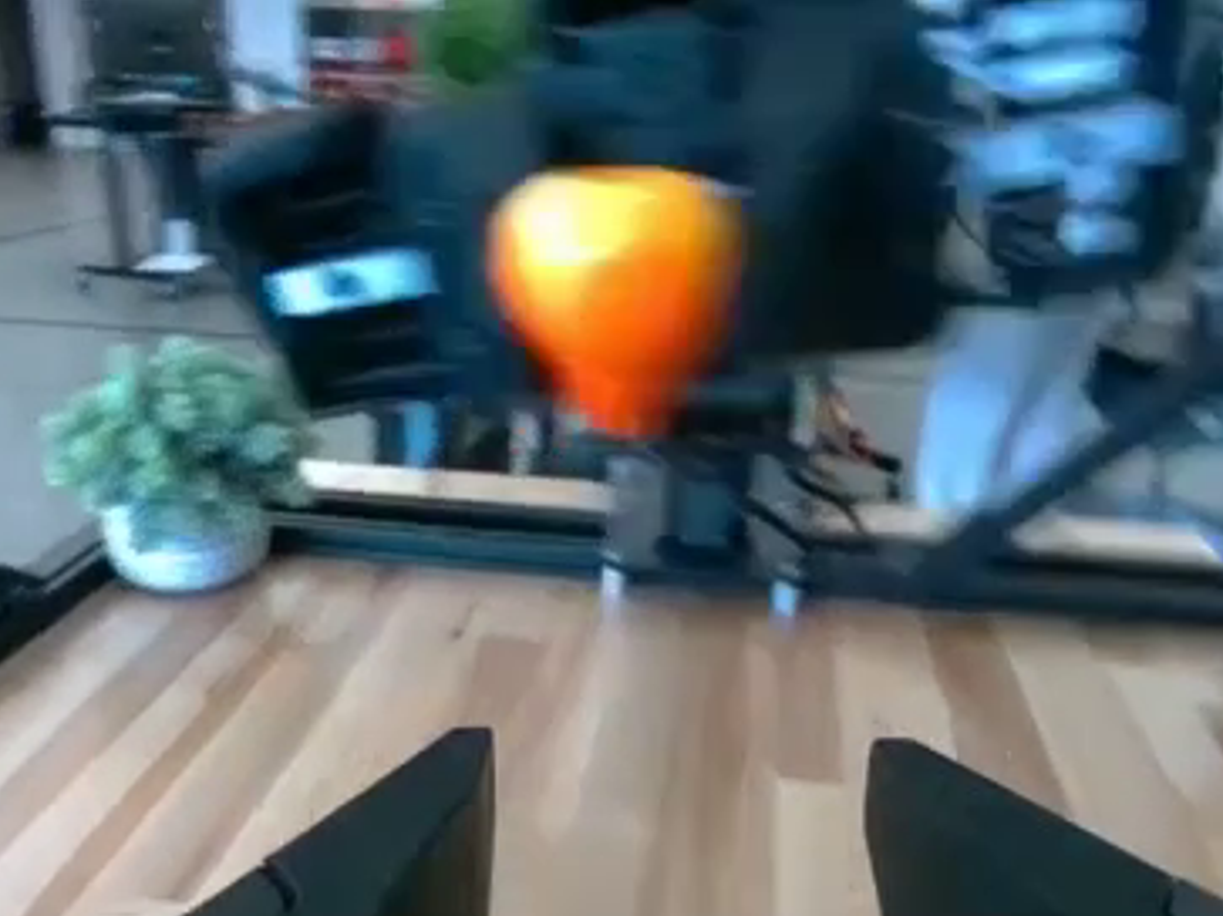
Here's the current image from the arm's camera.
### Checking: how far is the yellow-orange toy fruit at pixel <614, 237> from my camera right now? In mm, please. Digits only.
132

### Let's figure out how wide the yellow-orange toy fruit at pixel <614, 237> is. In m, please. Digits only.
0.031

